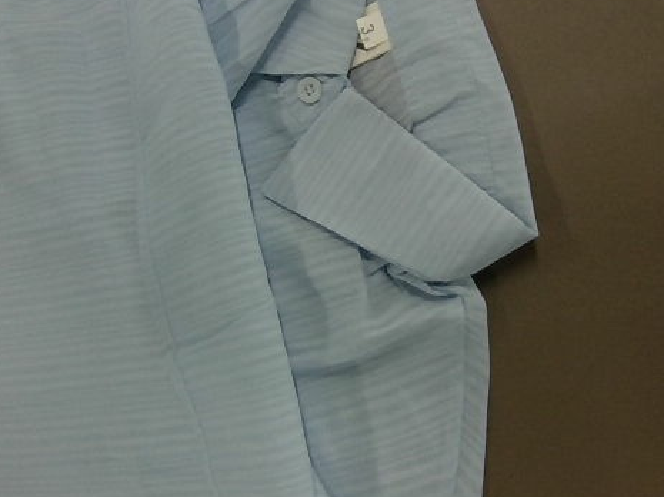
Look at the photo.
Check the length of the cuff at (356, 174).
9.8 centimeters.

Not the length, the width: how wide is the cuff at (356, 174)?
5.1 centimeters.

